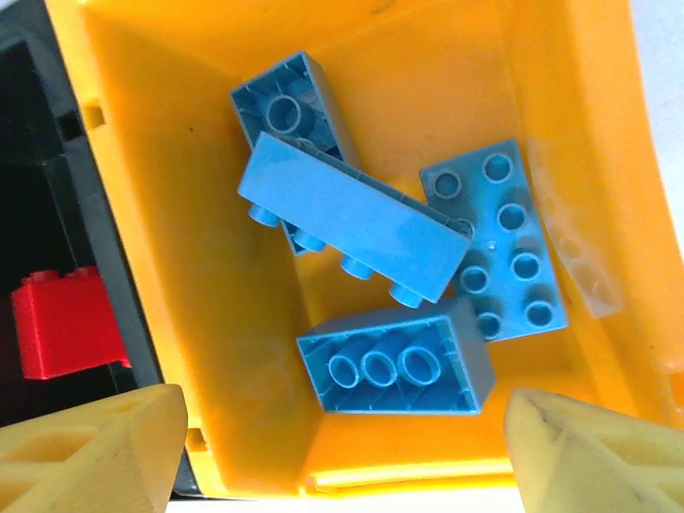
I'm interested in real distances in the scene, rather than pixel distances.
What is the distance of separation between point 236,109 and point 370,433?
126mm

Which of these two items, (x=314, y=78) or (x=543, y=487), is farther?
(x=314, y=78)

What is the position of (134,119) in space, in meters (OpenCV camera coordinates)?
(-0.054, -0.036, 0.109)

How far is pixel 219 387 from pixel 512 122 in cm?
12.8

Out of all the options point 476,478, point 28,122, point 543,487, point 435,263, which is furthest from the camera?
point 28,122

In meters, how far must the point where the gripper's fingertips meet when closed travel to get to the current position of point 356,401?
0.07

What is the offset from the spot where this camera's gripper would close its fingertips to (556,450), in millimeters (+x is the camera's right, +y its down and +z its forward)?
(37, 1, -21)

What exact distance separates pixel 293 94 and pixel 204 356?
9.5 centimetres

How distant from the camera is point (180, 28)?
12.0 centimetres

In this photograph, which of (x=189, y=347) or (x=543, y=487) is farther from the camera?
(x=189, y=347)

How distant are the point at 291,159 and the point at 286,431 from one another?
0.304ft

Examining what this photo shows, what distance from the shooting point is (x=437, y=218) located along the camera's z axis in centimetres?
10.9

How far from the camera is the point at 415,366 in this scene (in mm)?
141

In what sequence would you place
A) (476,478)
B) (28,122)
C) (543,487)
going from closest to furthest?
(543,487) → (476,478) → (28,122)

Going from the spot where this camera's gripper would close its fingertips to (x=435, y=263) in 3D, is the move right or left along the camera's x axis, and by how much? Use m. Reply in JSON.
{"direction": "right", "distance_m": 0.023}

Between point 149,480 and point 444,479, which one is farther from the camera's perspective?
point 444,479

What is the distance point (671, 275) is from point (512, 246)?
5.8 centimetres

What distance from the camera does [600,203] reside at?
0.08 m

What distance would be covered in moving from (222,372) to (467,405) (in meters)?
0.08

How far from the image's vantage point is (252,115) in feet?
0.50

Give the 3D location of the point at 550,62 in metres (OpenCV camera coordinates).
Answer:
(0.047, -0.043, 0.093)

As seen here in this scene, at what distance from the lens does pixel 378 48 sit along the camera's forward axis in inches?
5.98

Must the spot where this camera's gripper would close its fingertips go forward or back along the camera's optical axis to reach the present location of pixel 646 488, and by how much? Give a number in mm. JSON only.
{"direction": "back", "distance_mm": 38}

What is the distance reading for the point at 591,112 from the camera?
0.253 ft

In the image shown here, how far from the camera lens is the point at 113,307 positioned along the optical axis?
0.12 m

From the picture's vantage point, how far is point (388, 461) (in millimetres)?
139

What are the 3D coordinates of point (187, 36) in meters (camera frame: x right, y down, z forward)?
(-0.046, -0.066, 0.125)
